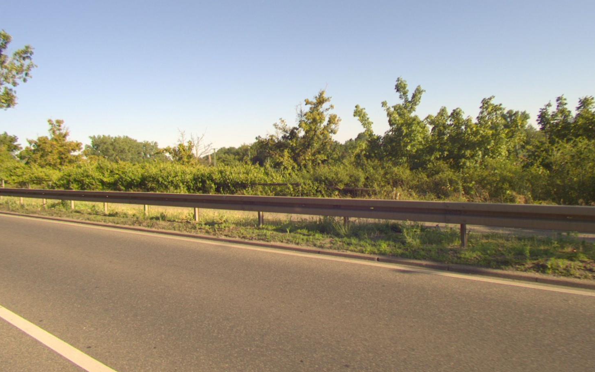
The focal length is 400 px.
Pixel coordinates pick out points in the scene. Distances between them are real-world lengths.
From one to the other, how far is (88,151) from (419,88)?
2627cm

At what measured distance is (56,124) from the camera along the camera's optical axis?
29.1m

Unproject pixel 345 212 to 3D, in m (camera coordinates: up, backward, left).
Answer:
(-0.42, -6.75, -0.79)

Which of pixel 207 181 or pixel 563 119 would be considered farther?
pixel 207 181

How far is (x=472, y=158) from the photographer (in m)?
11.3

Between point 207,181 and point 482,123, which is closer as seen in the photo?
point 482,123

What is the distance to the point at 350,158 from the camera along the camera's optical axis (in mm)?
13904

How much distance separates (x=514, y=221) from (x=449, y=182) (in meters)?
5.41

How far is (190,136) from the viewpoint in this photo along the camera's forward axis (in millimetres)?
25235

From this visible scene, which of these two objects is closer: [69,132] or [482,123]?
[482,123]

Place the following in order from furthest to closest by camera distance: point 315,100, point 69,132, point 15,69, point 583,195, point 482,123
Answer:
1. point 69,132
2. point 15,69
3. point 315,100
4. point 482,123
5. point 583,195

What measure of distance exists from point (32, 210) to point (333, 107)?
11.0 meters

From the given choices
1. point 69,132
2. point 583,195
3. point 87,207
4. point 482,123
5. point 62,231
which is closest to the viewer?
point 583,195

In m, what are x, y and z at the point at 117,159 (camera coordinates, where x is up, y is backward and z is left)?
(1.36, -21.05, 9.39)

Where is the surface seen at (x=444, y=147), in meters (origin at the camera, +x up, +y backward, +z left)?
(1.07, -11.66, -4.27)

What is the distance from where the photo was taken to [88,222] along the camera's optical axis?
10.8 m

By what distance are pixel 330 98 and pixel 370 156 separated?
122 inches

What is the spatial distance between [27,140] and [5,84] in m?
7.03

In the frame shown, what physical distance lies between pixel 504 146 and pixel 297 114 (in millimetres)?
7984

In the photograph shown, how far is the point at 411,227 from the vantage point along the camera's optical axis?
26.3 ft

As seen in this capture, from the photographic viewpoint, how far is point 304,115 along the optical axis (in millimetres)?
14578

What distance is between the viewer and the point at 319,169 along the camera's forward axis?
1489cm

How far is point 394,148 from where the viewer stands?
13.9 metres
